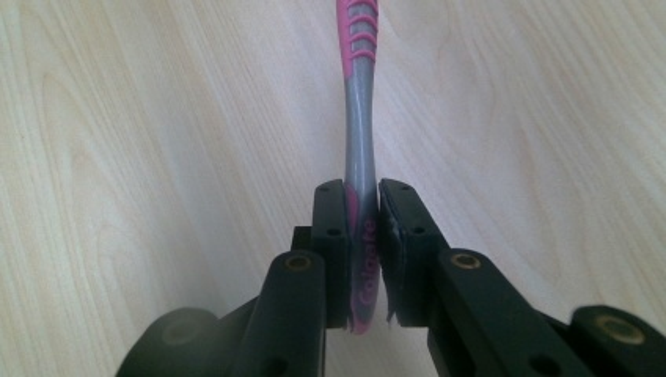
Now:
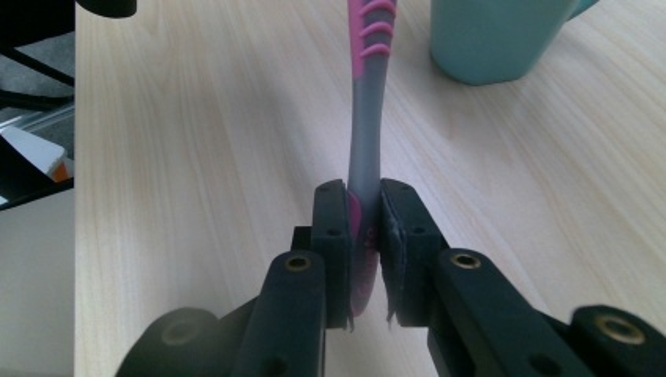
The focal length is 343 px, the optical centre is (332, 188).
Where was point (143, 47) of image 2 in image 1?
out of view
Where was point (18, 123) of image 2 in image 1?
out of view
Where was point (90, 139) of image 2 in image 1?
out of view
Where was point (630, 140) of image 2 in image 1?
out of view
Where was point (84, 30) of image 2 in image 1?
out of view
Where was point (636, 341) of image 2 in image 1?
on the gripper
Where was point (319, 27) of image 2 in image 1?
out of view
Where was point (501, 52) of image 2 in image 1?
out of view
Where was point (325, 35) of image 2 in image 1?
out of view
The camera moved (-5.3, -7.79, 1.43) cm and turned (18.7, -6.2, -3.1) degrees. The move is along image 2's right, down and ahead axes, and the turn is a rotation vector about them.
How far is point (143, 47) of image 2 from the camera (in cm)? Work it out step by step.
Match in image 1: out of view, so can't triangulate
Depth: about 28.5 cm
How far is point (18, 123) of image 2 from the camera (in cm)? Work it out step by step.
Match in image 1: out of view, so can't triangulate
Depth: about 121.3 cm
